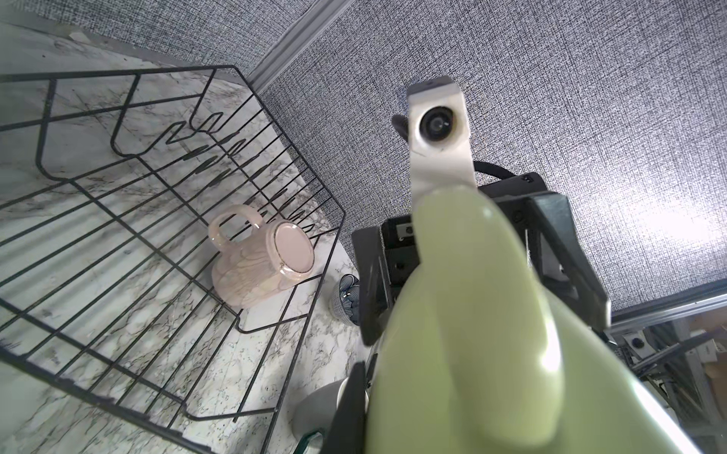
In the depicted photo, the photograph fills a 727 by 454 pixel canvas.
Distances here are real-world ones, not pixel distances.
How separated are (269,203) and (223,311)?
0.805ft

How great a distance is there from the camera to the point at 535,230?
6.36 inches

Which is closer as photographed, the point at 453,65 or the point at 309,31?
the point at 453,65

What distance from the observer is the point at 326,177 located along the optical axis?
30.41 inches

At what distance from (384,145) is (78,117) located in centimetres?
56.2

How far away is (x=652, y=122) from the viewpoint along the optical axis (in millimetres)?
556

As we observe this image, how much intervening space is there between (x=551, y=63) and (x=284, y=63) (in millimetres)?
660

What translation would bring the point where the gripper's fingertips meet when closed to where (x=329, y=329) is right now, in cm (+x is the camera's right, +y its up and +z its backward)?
(-9.6, -14.6, -45.8)

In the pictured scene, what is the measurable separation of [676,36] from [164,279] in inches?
39.01

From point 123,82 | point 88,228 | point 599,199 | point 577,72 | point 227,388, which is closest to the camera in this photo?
point 88,228

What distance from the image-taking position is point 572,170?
617mm

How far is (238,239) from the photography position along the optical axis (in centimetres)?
44.9

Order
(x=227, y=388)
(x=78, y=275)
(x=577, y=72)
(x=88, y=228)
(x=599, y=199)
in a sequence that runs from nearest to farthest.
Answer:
(x=78, y=275) < (x=88, y=228) < (x=227, y=388) < (x=577, y=72) < (x=599, y=199)

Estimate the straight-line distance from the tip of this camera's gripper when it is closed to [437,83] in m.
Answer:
0.151

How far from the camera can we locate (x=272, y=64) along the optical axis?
2.265ft

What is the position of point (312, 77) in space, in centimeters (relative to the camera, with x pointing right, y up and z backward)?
(-17.1, 40.0, -69.5)

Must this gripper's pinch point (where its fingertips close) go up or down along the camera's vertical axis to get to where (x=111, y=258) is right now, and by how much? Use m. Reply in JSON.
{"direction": "up", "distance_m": 0.024}

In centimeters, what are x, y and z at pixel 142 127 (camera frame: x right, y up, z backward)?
(-35.1, 14.9, -38.3)

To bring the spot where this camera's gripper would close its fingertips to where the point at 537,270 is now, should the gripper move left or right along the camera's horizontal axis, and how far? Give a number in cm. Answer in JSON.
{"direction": "right", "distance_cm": 10.7}

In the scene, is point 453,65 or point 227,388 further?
point 453,65

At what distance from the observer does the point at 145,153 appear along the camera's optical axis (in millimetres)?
369

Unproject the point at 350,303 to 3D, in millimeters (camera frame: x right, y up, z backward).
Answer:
(-57, -160, -614)

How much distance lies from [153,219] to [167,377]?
19.1 centimetres

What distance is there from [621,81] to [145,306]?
0.927 meters

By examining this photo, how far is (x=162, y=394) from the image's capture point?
263 mm

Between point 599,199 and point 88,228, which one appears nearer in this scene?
point 88,228

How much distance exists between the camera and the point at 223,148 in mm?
484
